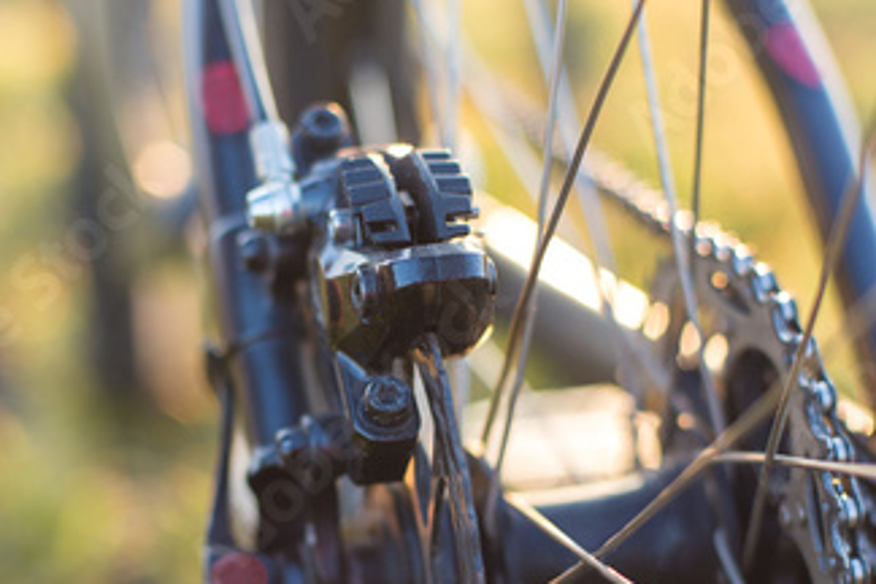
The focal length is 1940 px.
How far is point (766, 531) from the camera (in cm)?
60.8
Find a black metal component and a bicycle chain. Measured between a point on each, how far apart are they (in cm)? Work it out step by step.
Black metal component: at (406, 298), depth ≈ 55.1 cm
Bicycle chain: at (823, 436), depth ≈ 55.5 cm
Gap across the image ≈ 12.5 cm
Depth gap = 55.5 - 55.1 = 0.4 cm
Straight-line distance = √(gap across the image² + depth gap²) = √(12.5² + 0.4²) = 12.5 cm
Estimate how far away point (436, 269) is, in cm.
54.8
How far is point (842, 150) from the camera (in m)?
0.70
